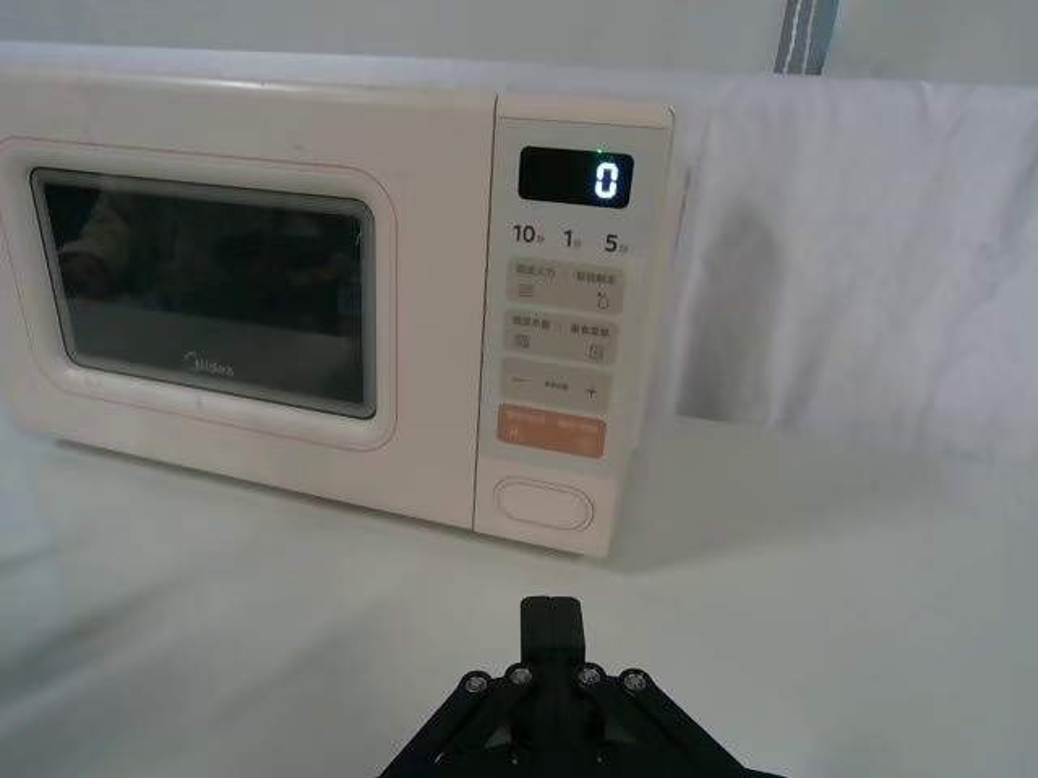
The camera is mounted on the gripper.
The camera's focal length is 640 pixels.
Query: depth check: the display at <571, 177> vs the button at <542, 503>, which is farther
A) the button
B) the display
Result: A
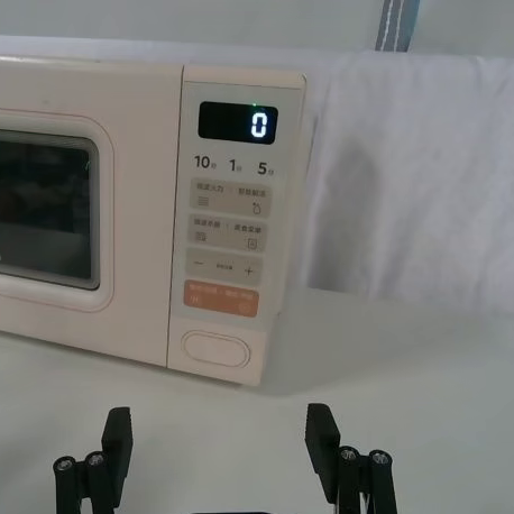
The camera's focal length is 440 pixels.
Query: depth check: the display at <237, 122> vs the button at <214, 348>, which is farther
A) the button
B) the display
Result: A
